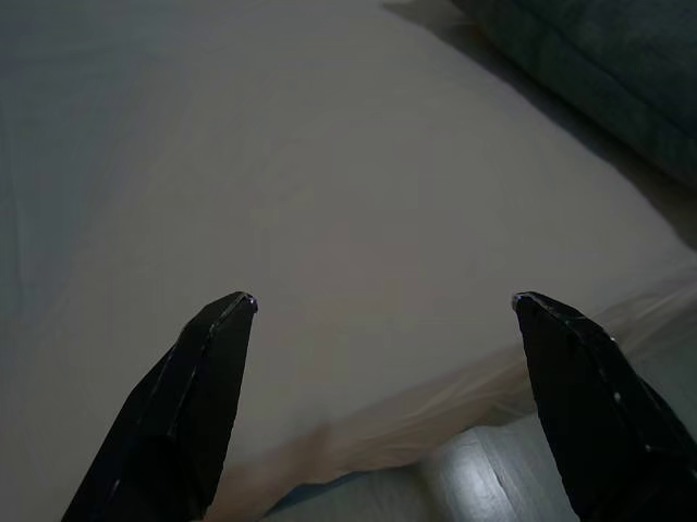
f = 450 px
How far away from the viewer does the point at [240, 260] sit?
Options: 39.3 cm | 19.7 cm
39.3 cm

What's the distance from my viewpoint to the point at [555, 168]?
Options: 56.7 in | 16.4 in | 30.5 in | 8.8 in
16.4 in

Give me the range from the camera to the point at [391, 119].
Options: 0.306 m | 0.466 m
0.466 m

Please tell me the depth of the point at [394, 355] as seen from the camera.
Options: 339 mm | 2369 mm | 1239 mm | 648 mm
339 mm

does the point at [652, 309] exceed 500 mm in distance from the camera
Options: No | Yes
No

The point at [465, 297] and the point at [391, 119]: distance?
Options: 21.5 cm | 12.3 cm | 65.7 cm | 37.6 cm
21.5 cm

